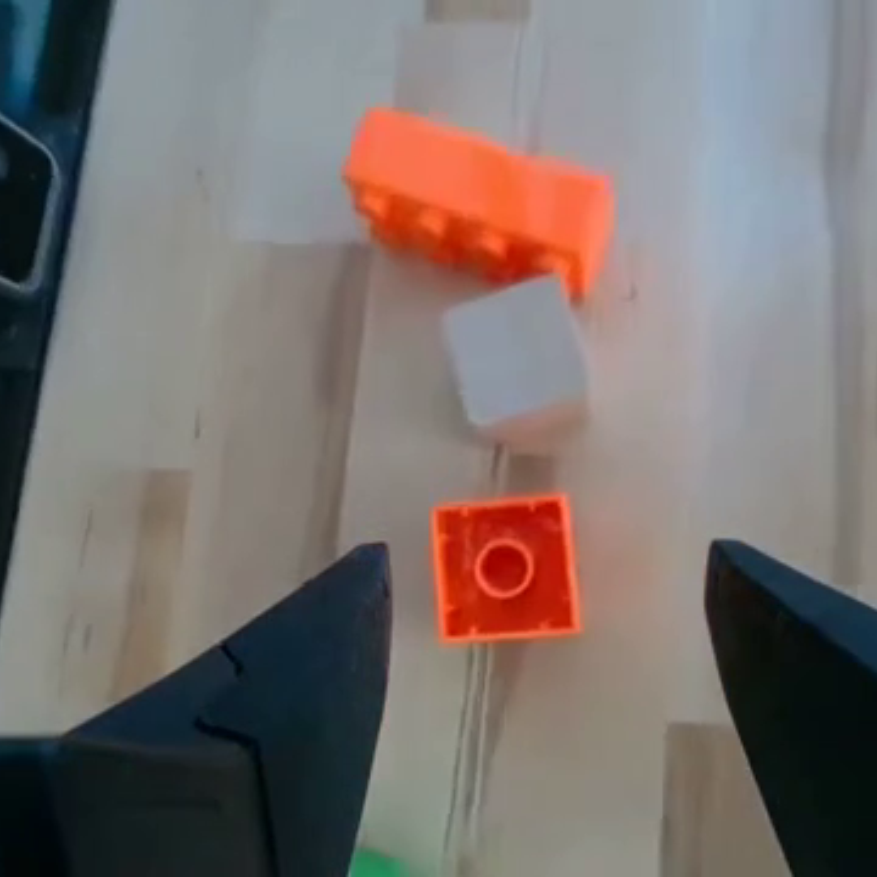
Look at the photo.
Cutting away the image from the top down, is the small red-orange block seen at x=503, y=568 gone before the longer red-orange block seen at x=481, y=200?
no
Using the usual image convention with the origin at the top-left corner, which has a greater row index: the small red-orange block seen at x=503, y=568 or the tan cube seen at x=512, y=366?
the small red-orange block
